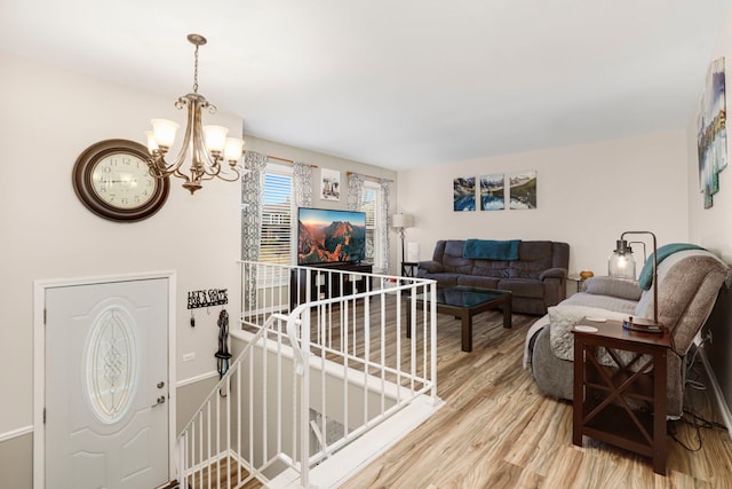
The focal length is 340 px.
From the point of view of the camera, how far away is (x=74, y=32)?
2.35 meters

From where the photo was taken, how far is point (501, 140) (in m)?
5.09

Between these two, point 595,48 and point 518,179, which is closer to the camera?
point 595,48

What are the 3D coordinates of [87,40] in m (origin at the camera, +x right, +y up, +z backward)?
(-2.02, 1.48, -2.44)

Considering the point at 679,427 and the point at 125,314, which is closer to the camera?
the point at 679,427

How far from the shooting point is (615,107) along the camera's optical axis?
377cm

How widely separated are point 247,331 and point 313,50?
310cm

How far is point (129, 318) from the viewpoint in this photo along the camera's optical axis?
322cm

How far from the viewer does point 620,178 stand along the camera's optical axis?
5074 mm

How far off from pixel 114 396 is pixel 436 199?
5939 mm

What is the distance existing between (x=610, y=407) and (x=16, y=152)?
4699mm

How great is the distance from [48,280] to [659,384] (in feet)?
14.1

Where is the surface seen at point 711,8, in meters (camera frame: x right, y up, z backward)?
(2.17, 1.48, -2.11)

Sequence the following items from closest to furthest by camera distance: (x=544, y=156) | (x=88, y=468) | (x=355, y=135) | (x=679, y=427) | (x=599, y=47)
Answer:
(x=679, y=427) → (x=599, y=47) → (x=88, y=468) → (x=355, y=135) → (x=544, y=156)

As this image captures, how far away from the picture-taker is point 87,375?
118 inches

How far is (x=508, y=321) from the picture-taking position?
4.32 metres

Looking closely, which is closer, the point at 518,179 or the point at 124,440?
the point at 124,440

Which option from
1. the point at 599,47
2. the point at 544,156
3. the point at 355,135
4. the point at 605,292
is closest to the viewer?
the point at 599,47

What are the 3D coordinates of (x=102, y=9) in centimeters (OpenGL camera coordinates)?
(-165, 147, -211)

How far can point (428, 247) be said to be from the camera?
7180 millimetres

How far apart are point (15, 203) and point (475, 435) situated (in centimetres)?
379

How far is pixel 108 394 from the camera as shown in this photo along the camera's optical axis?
10.2ft

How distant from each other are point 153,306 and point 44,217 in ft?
3.79
